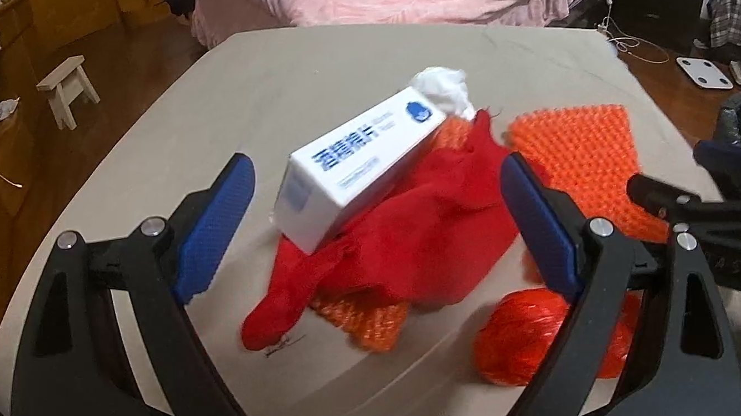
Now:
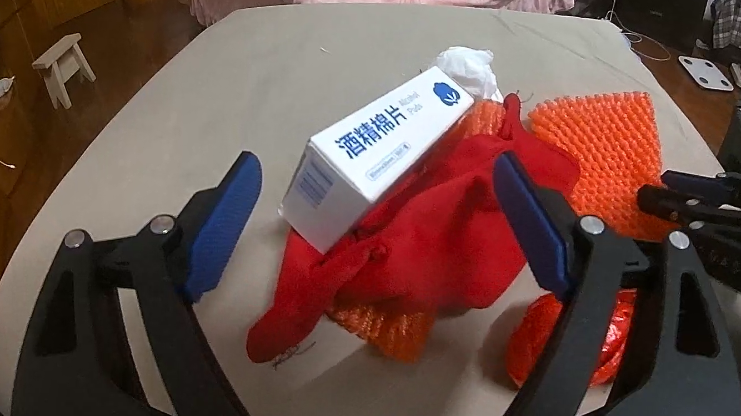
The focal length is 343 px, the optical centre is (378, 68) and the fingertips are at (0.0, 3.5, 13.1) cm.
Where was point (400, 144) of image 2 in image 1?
[370, 158]
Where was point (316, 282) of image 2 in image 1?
[300, 278]
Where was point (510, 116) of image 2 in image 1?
[477, 130]
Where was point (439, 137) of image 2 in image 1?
[409, 151]
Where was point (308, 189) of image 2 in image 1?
[292, 198]
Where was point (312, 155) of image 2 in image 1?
[293, 168]
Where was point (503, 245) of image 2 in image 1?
[473, 248]
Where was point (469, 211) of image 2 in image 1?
[438, 216]
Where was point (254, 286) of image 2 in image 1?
[247, 285]
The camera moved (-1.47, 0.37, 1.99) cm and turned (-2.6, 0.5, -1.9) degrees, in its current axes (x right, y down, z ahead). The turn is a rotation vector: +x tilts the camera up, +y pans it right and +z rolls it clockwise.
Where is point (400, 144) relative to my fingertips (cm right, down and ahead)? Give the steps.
In image 1: (370, 158)
Lens distortion: small
With the camera's turn undone = (370, 158) rotated by (2.6, -0.5, 1.9) degrees = (364, 141)
Shift in x = 364 - 400 = -36 px
Pixels from centre = 364 - 378 = -14 px
Depth = (focal length * move right - pixels from centre * move ahead) / shift = (343 * (-1.47) - (-14) * 1.99) / (-36) = (-504.21 - (-27.86)) / (-36) = -476.35 / (-36) = 13.2 cm
Right of the camera = (x - centre x) * depth / focal length = (400 - 378) * 13.2 / 343 = 0.8 cm
Down from the camera = (y - centre y) * depth / focal length = (144 - 68) * 13.2 / 343 = 2.9 cm
From the fingertips = (right, down, depth) - fingertips = (0.8, 2.9, 13.2) - (0.0, 3.5, 13.1) = (0.8, -0.6, 0.1) cm
Between the fingers? yes
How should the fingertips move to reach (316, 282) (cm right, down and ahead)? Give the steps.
In image 1: (300, 278)
Lens distortion: too large to triangulate
Depth ~ 11.3 cm
Right of the camera ~ -2.4 cm
Down from the camera ~ 8.3 cm
From the fingertips = (right, down, depth) - fingertips = (-2.4, 8.3, 11.3) - (0.0, 3.5, 13.1) = (-2.4, 4.8, -1.8) cm
Between the fingers? no
